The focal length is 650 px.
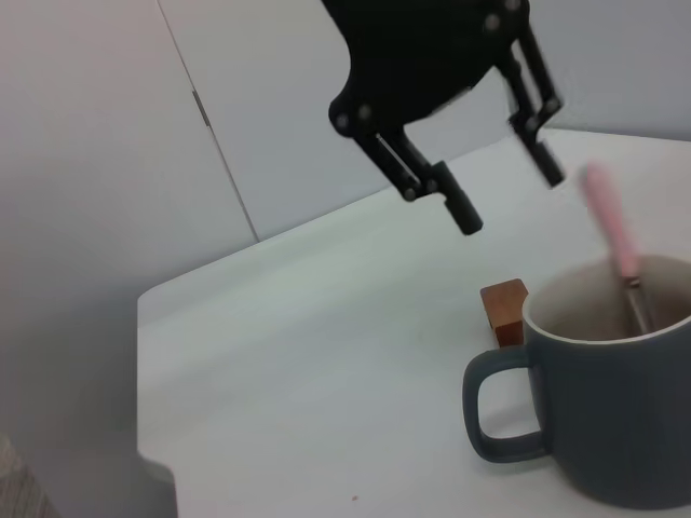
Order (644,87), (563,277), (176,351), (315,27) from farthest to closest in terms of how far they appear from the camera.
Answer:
(315,27) → (644,87) → (176,351) → (563,277)

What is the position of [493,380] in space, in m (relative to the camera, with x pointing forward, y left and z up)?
(0.414, -0.089, -0.076)

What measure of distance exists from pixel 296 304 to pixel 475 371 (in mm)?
338

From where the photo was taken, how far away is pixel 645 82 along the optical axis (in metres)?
0.724

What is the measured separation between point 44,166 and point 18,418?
12.76 inches

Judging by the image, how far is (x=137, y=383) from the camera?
0.582 metres

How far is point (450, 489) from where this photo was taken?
0.342 m

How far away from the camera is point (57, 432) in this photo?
862 millimetres

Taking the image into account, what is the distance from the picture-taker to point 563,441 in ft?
0.995

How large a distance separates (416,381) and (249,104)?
51.1cm

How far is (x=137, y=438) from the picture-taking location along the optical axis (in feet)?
1.629

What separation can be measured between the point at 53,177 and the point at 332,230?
0.335m

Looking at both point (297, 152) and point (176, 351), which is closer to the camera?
point (176, 351)

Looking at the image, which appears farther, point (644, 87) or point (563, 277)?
point (644, 87)

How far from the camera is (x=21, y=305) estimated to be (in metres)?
0.804

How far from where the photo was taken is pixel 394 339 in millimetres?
505

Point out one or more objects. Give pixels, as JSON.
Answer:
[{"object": "pink spoon", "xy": [607, 221]}]

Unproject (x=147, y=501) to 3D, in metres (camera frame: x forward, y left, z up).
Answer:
(0.927, 0.289, -0.338)
